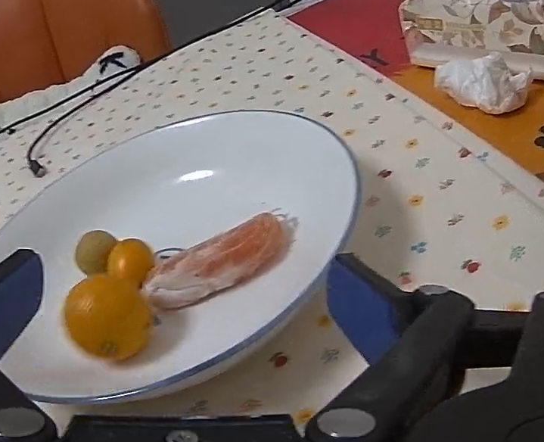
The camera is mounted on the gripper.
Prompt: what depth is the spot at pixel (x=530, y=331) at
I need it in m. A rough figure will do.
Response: 0.08 m

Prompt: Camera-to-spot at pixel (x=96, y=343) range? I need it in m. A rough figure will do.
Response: 0.23 m

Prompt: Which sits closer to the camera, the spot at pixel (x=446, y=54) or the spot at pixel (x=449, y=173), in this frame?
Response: the spot at pixel (x=449, y=173)

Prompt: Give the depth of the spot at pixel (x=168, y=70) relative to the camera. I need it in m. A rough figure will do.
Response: 0.55 m

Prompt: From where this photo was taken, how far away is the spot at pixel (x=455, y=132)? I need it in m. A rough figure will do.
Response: 0.30 m

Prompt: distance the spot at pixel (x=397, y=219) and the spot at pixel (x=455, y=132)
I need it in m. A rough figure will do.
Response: 0.07 m

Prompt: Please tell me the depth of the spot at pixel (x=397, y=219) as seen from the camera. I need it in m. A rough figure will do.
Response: 0.27 m

